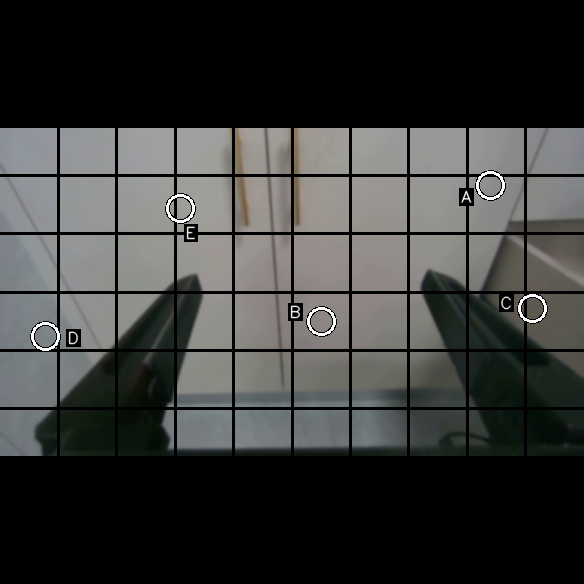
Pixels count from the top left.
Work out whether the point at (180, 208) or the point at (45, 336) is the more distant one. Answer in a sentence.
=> Of the point at (180, 208) and the point at (45, 336), the one with the larger depth is the point at (45, 336).
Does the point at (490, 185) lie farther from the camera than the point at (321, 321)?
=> no
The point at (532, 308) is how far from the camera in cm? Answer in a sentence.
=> In camera coordinates, the point at (532, 308) has a depth of 46.1 centimetres.
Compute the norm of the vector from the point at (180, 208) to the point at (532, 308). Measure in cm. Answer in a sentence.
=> The Euclidean distance from the point at (180, 208) to the point at (532, 308) measures 56.5 centimetres.
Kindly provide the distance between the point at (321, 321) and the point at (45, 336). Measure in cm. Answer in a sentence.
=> The direct distance between the point at (321, 321) and the point at (45, 336) works out to 50.2 centimetres.
